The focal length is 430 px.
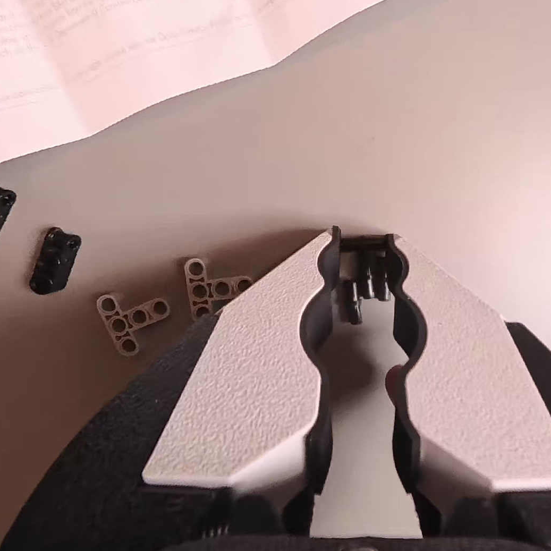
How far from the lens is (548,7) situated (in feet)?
0.42

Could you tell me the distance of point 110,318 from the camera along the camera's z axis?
168 millimetres

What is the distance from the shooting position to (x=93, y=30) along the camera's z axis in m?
0.15

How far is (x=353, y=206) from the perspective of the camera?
15.2 cm

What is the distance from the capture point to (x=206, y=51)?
15.4 centimetres

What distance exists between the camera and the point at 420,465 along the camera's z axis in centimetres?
6.9
